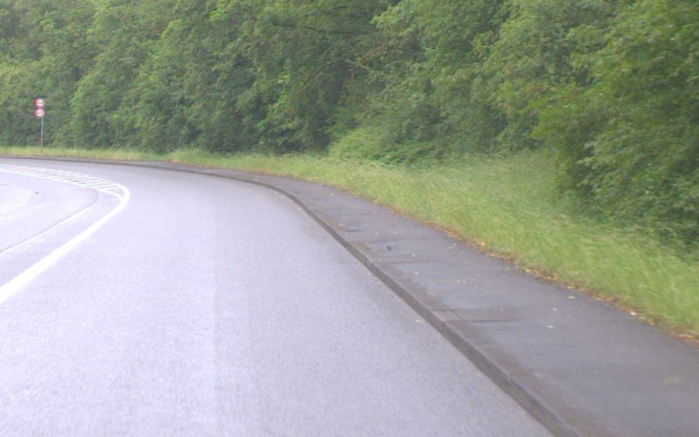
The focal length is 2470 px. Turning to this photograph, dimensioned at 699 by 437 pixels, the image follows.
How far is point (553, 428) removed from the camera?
12424 mm

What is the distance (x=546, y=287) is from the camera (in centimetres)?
2155

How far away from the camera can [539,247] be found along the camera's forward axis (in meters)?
25.3

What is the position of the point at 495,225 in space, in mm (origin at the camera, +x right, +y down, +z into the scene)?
(1745, 87, 29651)

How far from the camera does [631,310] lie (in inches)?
731

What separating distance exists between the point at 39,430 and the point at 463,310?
6864mm

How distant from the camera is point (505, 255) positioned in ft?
87.3

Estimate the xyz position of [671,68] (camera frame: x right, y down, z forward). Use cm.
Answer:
(333, -154, 2571)

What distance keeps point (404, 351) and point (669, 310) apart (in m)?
2.01

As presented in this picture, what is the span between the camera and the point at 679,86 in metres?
26.5

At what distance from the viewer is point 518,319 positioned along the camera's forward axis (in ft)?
59.0

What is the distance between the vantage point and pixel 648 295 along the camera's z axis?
1888cm

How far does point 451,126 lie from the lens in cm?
6849

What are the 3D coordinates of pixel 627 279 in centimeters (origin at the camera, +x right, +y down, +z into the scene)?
(222, 49, 1994)
